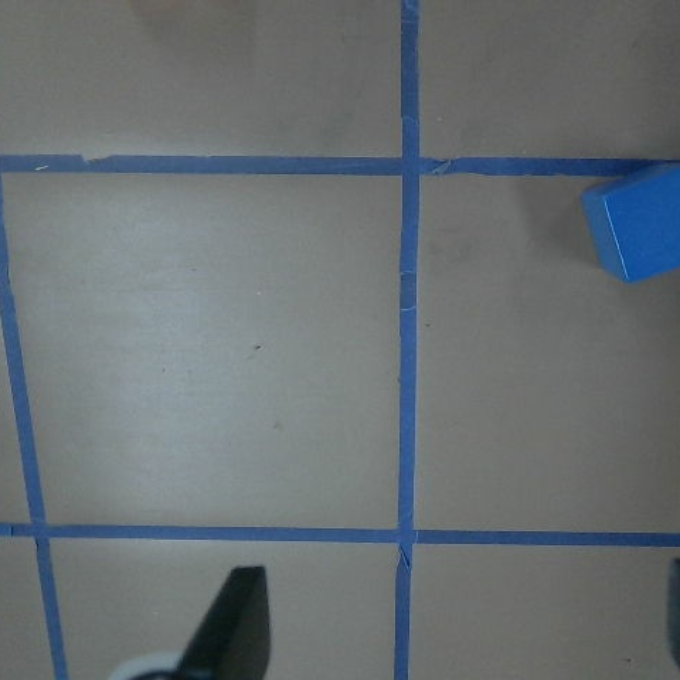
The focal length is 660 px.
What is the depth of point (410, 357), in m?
0.41
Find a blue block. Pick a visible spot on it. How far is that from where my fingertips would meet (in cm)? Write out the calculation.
Where the fingertips would meet: at (463, 577), depth ≈ 16.0 cm
Blue block: at (649, 225), depth ≈ 33.9 cm
Ahead = object depth − fingertip depth = 33.9 − 16.0 = 17.9 cm
Right of the fingertips ≈ 10.9 cm
Down from the fingertips ≈ -11.6 cm
Distance = √(ahead² + right² + down²) = √(17.9² + 10.9² + (-11.6)²) = 24.0 cm
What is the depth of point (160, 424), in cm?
42.3
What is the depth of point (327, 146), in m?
0.38
